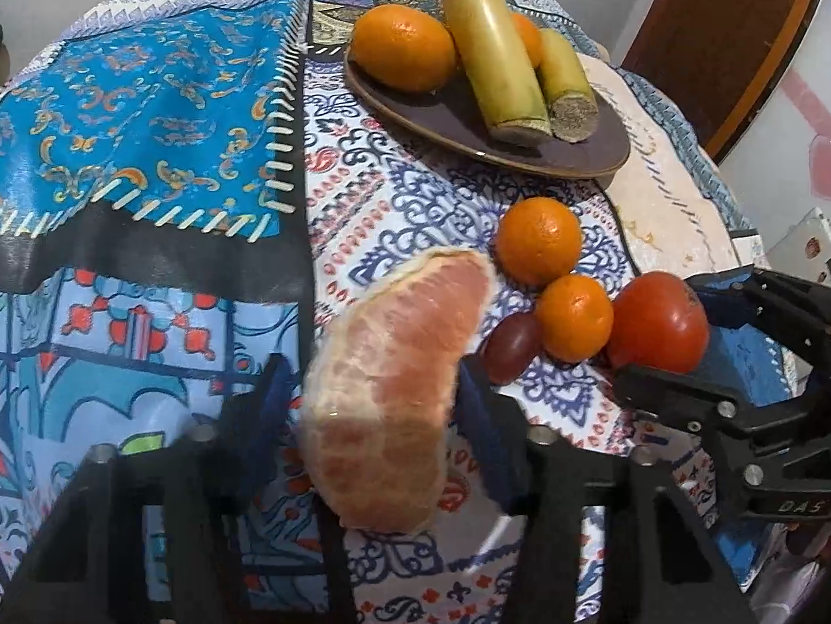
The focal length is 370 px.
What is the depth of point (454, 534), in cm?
9.0
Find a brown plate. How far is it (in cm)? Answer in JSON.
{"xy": [448, 115], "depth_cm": 19.3}
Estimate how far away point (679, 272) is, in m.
0.162
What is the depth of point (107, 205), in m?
0.111
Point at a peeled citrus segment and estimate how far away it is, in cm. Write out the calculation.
Position in the image: (382, 376)
Endpoints: (311, 363), (452, 399)
Size in the image = sqrt((452 - 311)**2 + (399 - 363)**2) = 146 px
Physical size ~ 4.3 cm
Distance from the camera = focal length * physical size / size in the image = 370 * 4.3 / 146 = 10.9 cm
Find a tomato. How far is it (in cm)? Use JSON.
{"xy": [659, 325], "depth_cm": 10.2}
